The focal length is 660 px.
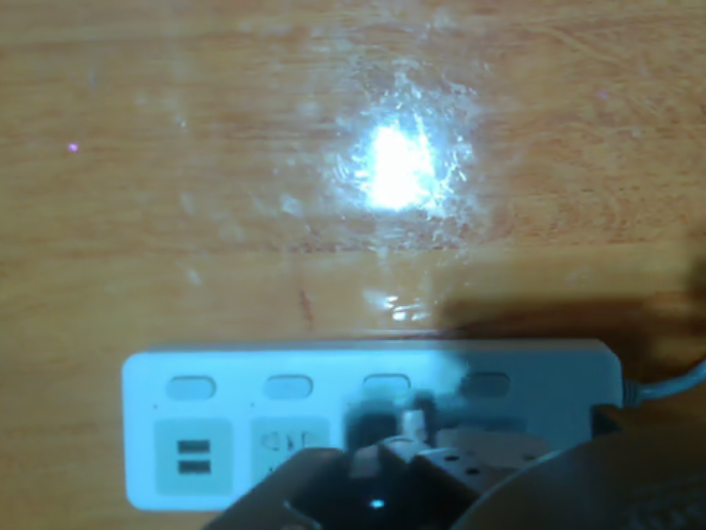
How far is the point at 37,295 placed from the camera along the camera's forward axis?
0.329m

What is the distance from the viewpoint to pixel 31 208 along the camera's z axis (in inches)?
12.89

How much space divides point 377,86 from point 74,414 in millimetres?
214

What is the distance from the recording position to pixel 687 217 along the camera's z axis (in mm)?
300

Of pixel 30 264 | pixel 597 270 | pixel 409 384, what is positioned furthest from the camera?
pixel 30 264

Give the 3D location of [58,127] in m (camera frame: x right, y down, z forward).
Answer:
(-0.138, -0.065, 0.324)

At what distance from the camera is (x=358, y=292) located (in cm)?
31.6

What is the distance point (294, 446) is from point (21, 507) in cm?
15.0

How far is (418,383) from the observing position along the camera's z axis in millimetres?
283

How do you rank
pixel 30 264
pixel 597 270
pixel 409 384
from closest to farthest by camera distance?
pixel 409 384 → pixel 597 270 → pixel 30 264

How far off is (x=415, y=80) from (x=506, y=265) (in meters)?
0.096

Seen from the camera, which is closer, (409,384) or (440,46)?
(409,384)

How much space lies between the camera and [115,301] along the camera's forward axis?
32.6 cm

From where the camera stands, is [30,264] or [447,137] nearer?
[447,137]

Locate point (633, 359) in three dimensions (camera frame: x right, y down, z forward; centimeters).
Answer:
(13.2, 4.5, 30.6)

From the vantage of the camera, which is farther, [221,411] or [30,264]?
[30,264]

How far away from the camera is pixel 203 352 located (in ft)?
0.962

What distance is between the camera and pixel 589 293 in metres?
0.306

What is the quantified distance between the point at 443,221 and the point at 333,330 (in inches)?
2.90

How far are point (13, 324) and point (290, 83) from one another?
176mm

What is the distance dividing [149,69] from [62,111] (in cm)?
4.6

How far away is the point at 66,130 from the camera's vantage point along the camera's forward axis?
32.4cm

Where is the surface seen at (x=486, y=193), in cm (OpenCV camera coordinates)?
(6.2, -3.3, 30.8)
